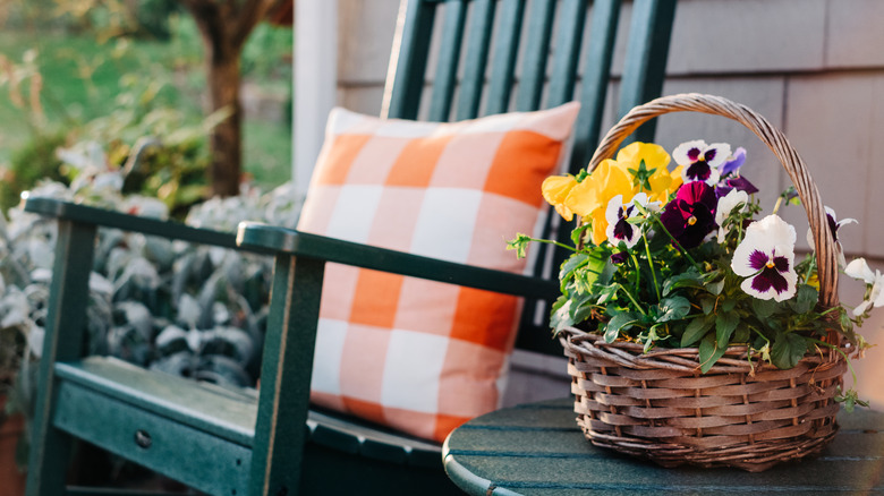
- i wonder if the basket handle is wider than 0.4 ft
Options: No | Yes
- Yes
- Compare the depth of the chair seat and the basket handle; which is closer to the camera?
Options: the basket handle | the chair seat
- the basket handle
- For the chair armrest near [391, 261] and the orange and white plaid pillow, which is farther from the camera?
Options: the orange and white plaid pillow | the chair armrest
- the orange and white plaid pillow
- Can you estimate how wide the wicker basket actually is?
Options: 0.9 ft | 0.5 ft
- 0.9 ft
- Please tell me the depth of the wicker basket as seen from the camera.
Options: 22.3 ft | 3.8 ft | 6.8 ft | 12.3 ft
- 3.8 ft
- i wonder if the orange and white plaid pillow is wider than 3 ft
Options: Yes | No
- No
